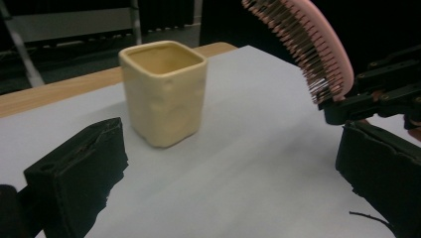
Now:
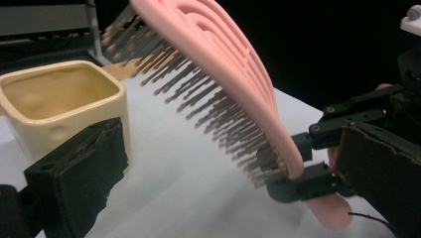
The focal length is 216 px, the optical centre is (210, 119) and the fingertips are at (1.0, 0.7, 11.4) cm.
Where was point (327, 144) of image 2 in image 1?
[370, 88]
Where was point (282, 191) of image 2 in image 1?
[335, 114]
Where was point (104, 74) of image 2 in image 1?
[188, 50]
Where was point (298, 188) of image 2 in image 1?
[347, 111]
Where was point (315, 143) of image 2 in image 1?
[360, 87]
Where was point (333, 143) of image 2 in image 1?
[374, 88]
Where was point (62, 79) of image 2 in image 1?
[156, 55]
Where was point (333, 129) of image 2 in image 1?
[376, 75]
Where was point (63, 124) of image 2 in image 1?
[172, 79]
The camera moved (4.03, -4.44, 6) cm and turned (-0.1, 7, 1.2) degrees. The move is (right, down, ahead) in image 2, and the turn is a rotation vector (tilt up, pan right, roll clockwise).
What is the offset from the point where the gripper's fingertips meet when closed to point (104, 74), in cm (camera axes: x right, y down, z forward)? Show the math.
Match in image 1: (188, 50)
Lens distortion: small
Without the rotation = (188, 50) rotated by (0.1, -7, -1.2) degrees = (159, 49)
Shift in x = 159 - 104 = 55 px
Pixels from centre = 159 - 210 = -51 px
Depth = (focal length * move right - pixels from centre * move ahead) / shift = (216 * 4.03 - (-51) * 6) / 55 = (870.48 - (-306)) / 55 = 1176.48 / 55 = 21.4 cm
Right of the camera = (x - centre x) * depth / focal length = (104 - 210) * 21.4 / 216 = -10.5 cm
Down from the camera = (y - centre y) * depth / focal length = (74 - 119) * 21.4 / 216 = -4.5 cm
Offset = (right, down, depth) - fingertips = (-10.5, -4.5, 21.4) - (1.0, 0.7, 11.4) = (-11.5, -5.2, 10.0) cm
Between the fingers? no
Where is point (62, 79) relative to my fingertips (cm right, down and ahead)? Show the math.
Match in image 1: (156, 55)
Lens distortion: small
Without the rotation = (156, 55) rotated by (0.1, -7, -1.2) degrees = (125, 54)
Shift in x = 125 - 62 = 63 px
Pixels from centre = 125 - 210 = -85 px
Depth = (focal length * move right - pixels from centre * move ahead) / shift = (216 * 4.03 - (-85) * 6) / 63 = (870.48 - (-510)) / 63 = 1380.48 / 63 = 21.9 cm
Right of the camera ≈ -15.2 cm
Down from the camera ≈ -4.1 cm
Offset = (right, down, depth) - fingertips = (-15.2, -4.1, 21.9) - (1.0, 0.7, 11.4) = (-16.2, -4.8, 10.5) cm
Between the fingers? no
